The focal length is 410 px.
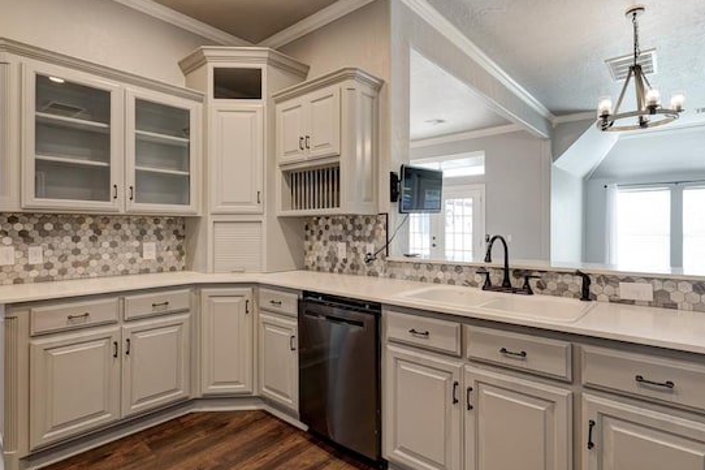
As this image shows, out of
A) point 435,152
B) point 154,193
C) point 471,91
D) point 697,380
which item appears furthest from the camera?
point 435,152

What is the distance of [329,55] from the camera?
125 inches

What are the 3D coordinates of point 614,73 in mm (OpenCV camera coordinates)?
(2678, -1649, 4083)

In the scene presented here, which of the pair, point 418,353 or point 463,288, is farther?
point 463,288

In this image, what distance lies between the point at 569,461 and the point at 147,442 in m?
2.22

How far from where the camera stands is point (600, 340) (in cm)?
142

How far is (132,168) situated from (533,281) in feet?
8.56

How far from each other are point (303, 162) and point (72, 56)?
1.54 m

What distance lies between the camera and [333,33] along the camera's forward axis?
10.3 feet

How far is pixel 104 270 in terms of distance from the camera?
114 inches

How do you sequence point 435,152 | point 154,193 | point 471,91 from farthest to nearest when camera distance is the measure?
point 435,152 > point 471,91 > point 154,193

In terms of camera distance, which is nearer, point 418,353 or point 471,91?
point 418,353

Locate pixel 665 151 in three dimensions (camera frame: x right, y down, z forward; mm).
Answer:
(5149, -1373, 6582)

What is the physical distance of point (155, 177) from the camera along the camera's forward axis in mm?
2947

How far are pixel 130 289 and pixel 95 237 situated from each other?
713mm

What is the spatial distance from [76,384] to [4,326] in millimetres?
463

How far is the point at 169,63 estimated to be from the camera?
10.6ft

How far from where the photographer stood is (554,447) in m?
1.52

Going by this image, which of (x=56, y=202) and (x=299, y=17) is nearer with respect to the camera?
(x=56, y=202)

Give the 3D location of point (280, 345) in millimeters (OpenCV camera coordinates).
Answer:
(-460, 705, 2628)

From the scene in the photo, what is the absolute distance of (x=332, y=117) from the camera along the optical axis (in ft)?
8.89

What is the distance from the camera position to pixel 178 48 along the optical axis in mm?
3282

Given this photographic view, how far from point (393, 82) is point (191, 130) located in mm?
1522
